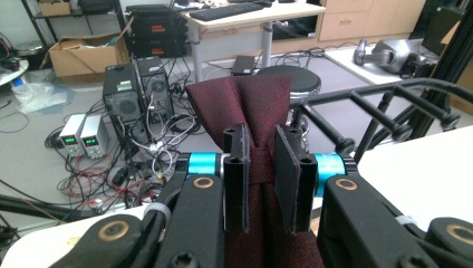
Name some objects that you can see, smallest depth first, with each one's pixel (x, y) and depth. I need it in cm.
white desk: [428, 178], 36.8 cm
black round stool: [305, 83], 112.9 cm
black computer tower: [123, 99], 124.1 cm
white power supply: [69, 136], 128.8 cm
white power supply: [94, 137], 130.2 cm
black computer tower: [154, 79], 144.7 cm
white desk: [225, 37], 172.3 cm
white desk: [5, 79], 188.6 cm
clear plastic bag: [32, 97], 192.4 cm
cardboard box: [75, 60], 197.3 cm
gray machine: [391, 55], 206.0 cm
black computer tower: [156, 29], 237.7 cm
wooden drawer cabinet: [348, 25], 270.6 cm

